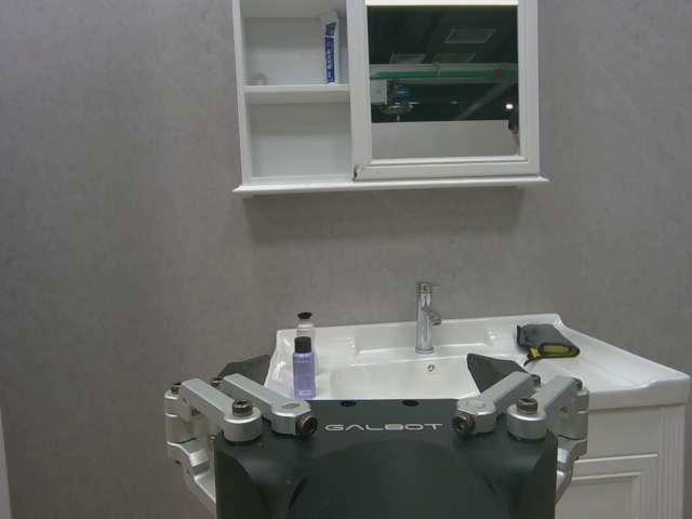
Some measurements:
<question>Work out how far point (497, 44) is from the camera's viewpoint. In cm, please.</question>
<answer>106.3 cm.</answer>
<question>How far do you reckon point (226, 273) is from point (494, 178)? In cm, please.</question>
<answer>73.6 cm.</answer>
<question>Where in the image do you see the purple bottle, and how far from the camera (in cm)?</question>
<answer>(304, 369), 83.5 cm</answer>
